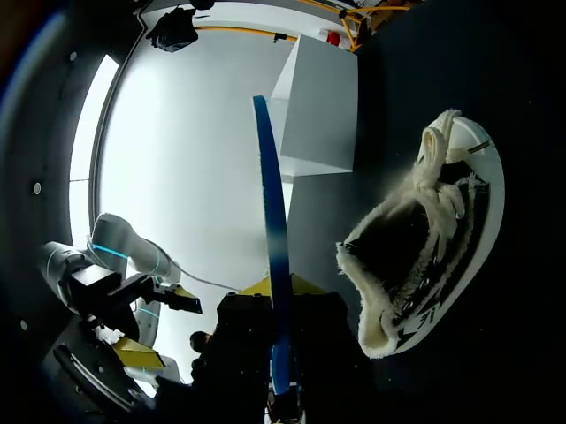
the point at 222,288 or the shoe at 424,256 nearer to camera shoe at 424,256
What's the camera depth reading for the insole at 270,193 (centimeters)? 8.3
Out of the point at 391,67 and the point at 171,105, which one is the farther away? point at 171,105
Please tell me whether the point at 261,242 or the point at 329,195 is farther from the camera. point at 261,242
